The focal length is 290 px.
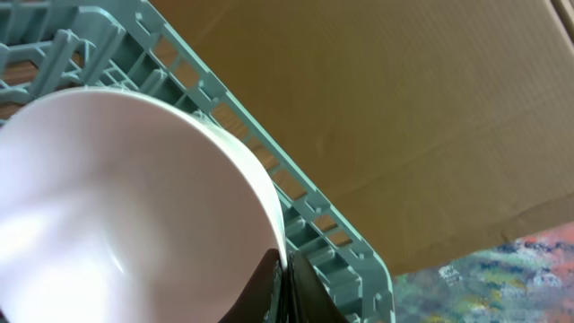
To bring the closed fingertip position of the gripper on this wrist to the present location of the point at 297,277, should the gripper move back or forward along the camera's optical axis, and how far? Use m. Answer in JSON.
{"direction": "back", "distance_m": 0.021}

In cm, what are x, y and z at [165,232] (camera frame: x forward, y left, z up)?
(15.8, 6.5, -3.9)

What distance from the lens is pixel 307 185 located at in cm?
36.0

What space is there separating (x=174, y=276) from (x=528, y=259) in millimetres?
607

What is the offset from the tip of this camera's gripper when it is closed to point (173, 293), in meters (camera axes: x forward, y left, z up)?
(0.062, 0.060, -0.037)

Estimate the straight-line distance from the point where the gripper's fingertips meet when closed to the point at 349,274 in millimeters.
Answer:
349

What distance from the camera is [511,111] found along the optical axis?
0.410 metres

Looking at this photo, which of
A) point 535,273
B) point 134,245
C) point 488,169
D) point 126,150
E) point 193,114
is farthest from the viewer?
point 535,273

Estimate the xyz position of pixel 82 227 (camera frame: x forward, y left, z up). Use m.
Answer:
(0.150, 0.105, -0.035)

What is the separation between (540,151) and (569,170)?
5.2 cm

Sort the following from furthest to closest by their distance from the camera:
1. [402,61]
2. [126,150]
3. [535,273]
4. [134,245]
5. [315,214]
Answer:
[535,273], [402,61], [315,214], [134,245], [126,150]

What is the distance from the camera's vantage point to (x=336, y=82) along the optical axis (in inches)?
17.98

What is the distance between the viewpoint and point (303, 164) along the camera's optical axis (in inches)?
21.03

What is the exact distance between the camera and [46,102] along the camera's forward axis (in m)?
0.115

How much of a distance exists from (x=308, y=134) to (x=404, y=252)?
29.5 centimetres

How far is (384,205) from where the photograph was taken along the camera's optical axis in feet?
1.725

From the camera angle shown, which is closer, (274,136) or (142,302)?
(142,302)

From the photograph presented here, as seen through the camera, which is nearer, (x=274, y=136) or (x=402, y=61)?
(x=402, y=61)

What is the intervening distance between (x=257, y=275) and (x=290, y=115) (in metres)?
0.440

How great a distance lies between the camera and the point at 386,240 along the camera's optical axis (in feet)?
1.822

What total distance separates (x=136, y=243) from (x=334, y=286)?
33.1cm

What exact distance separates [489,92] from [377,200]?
9.39 inches

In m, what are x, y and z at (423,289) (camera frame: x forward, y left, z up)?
(0.589, -0.284, -0.263)

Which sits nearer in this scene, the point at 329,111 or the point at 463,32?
the point at 463,32

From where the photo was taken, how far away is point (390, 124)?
1.518ft

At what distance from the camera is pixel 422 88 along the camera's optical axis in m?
0.428

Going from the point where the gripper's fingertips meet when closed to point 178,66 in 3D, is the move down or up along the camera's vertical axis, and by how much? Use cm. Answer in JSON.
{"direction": "up", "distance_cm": 13.8}
